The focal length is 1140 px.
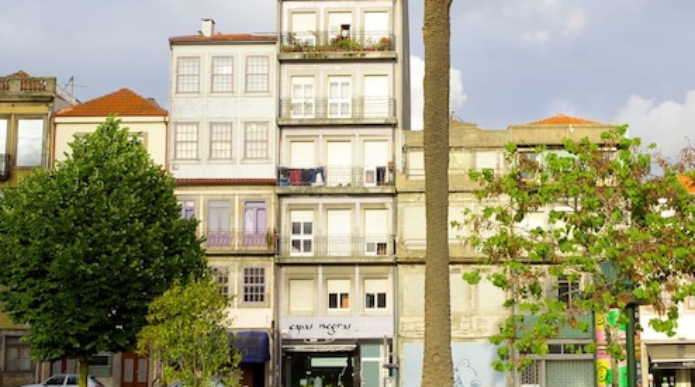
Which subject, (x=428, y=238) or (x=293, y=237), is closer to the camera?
(x=428, y=238)

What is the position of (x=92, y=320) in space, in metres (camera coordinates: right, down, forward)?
(-8.95, 4.45, 40.84)

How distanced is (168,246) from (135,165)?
3451mm

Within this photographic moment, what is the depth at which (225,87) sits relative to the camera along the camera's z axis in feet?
189

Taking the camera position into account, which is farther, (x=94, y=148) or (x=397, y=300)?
(x=397, y=300)

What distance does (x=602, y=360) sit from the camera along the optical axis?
5411 centimetres

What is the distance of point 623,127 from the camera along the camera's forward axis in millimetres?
15927

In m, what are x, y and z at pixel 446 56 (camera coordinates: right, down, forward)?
(2.39, -3.28, 27.20)

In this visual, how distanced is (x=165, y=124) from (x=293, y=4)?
8.80 meters

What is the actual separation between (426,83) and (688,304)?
3198 centimetres

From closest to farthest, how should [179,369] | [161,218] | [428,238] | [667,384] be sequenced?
[179,369] < [428,238] < [161,218] < [667,384]

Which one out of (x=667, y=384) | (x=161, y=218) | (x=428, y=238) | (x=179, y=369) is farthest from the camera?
(x=667, y=384)

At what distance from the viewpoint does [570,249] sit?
1589cm

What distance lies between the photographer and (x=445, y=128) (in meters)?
26.6

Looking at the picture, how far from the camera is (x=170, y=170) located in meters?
56.7

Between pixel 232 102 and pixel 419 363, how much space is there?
15973 mm

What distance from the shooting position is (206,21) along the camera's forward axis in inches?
2376

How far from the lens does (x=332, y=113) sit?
56890 mm

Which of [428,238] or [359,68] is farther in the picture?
[359,68]

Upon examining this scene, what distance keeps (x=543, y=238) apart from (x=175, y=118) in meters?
42.3

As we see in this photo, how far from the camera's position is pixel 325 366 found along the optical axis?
5554cm

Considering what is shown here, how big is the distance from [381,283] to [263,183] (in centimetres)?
760

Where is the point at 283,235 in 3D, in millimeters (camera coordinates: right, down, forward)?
(-3082, 2045, 55693)
